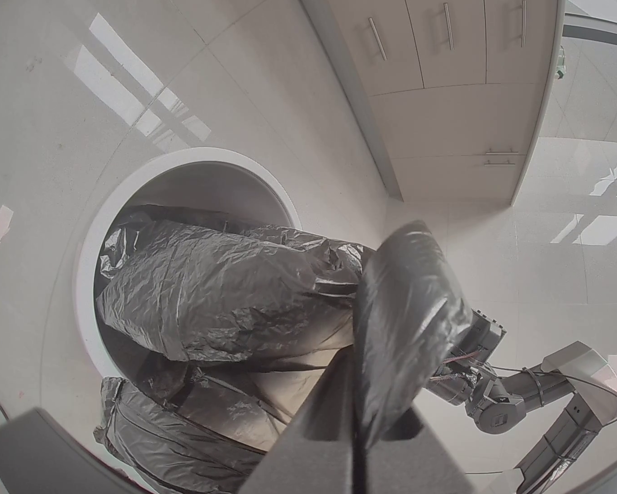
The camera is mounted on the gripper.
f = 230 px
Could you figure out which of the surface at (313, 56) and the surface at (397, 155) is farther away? surface at (397, 155)
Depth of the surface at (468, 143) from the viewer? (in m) 0.791
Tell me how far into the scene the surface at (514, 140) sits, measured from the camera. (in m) 0.662
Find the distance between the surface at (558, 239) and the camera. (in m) 0.804
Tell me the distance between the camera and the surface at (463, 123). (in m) 0.713
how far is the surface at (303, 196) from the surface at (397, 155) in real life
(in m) 0.626
